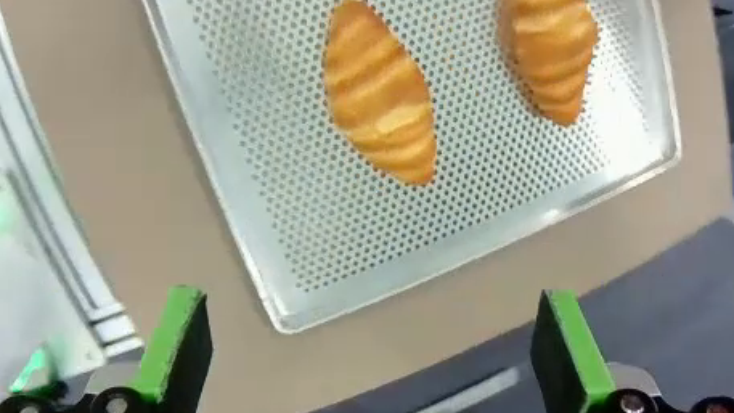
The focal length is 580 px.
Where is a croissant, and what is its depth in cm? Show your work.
Position in the image: (378, 94)
Edge pixels: (357, 1), (396, 176)
Size in the image = sqrt((396 - 357)**2 + (176 - 1)**2) = 179 px
Real size ~ 13.0 cm
Depth = focal length * real size / size in the image = 580 * 13.0 / 179 = 42.1 cm
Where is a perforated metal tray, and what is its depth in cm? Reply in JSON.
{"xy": [334, 235], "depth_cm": 45.8}
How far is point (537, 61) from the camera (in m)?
0.435
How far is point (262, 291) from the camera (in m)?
0.440
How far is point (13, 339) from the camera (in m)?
0.437
